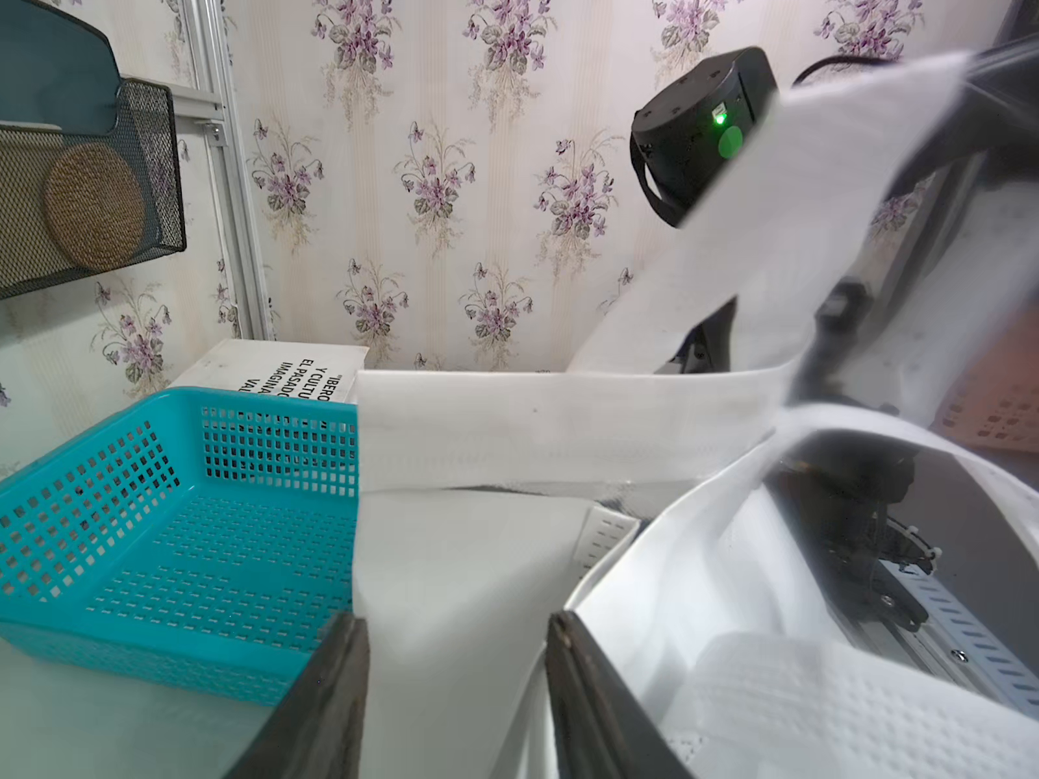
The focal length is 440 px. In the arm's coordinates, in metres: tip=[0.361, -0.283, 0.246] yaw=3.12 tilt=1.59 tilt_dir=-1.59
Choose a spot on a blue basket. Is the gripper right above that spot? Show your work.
Blue basket: pixel (153, 558)
Spot straight below the gripper: below the picture
Offset right in the picture ≈ -0.278 m
Offset up in the picture ≈ 0.239 m
Picture right, in the arm's axes = (cos(yaw), sin(yaw)) = (cos(3.12), sin(3.12)) = (-1.000, 0.022)
Picture up, in the arm's axes = (-sin(yaw), cos(yaw)) = (-0.022, -1.000)
Move = offset right × picture right + offset up × picture up = -0.278 × (-1.000, 0.022) + 0.239 × (-0.022, -1.000) = (0.273, -0.245) m
New position = tip + move = (0.361, -0.283) + (0.273, -0.245) = (0.634, -0.528) m
Length of the move = √(0.273² + (-0.245)²) = 0.367 m
Lined up (within 0.02 m)? 0.367 ≥ 0.02, so no
